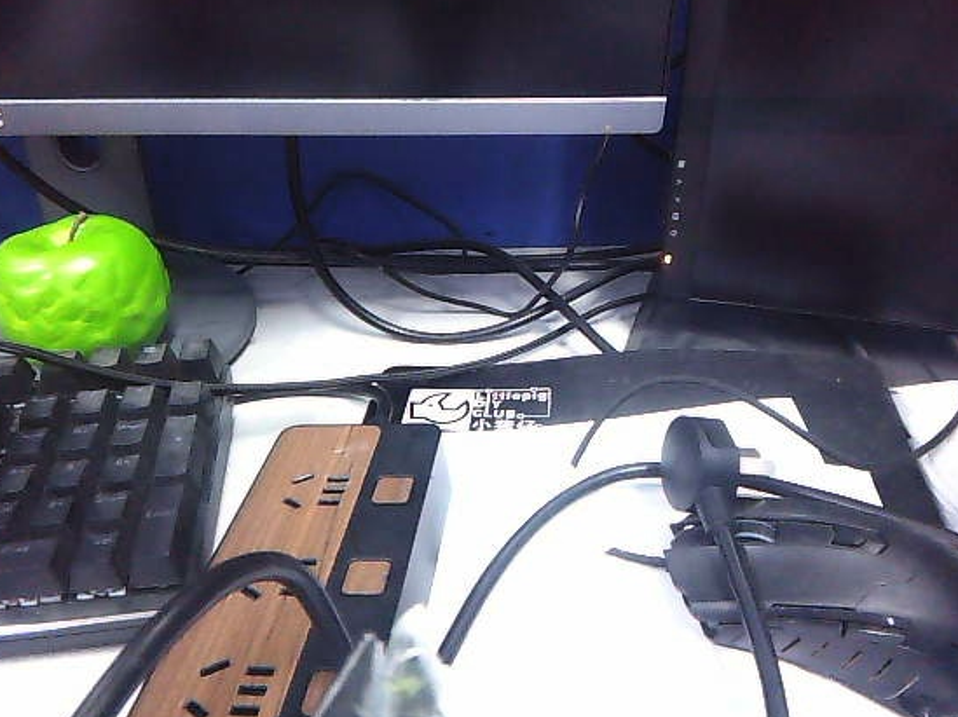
Prompt: In which lateral direction, left or right, does the wood-faced power strip at (267, 628) sit relative to the gripper? Use a full sentence.
Response: Relative to the gripper, the wood-faced power strip at (267, 628) is on the left.

Prompt: Robot self-check: advance 6cm in gripper direction; still short of the wood-faced power strip at (267, 628)?
Response: Yes

Prompt: What's the fingertip-to-target distance if the target is the black mouse at (841, 595)? Tell me briefly.
Response: The black mouse at (841, 595) lies roughly 21.3cm from the fingertips.

Prompt: lateral offset of the green apple at (77, 283) from the end effector's fingertips. Use a full sentence.
Response: In the left-right direction, the green apple at (77, 283) is displaced from the claw by 16.8cm to the left.

Prompt: Forward distance along the gripper's pointing direction, fingertips to the green apple at (77, 283)? Use a full sentence.
Response: For the fingertips to be even with the green apple at (77, 283), the arm must advance 25.3cm.

